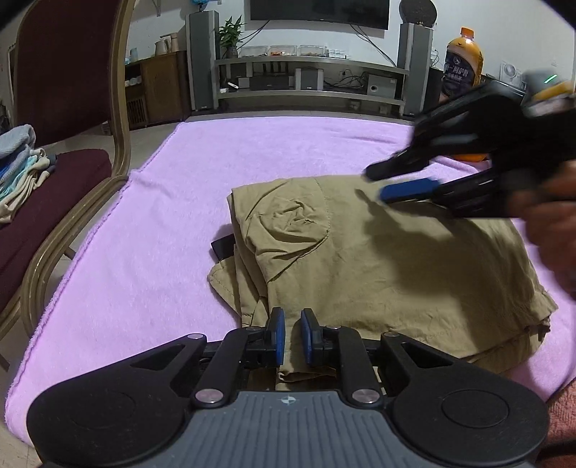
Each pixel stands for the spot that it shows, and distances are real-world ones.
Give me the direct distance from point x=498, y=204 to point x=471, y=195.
around 0.02 m

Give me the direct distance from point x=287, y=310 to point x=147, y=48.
around 2.72 m

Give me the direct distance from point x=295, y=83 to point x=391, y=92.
around 0.89 m

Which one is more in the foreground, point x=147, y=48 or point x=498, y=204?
point x=498, y=204

